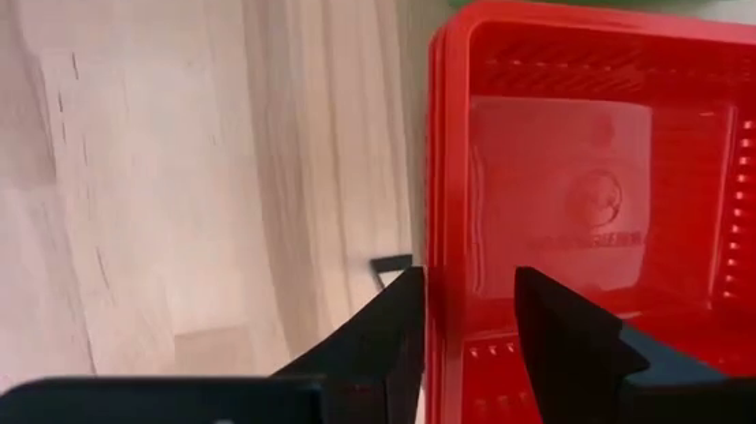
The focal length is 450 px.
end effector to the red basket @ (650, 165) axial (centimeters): 13
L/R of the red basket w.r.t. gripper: right
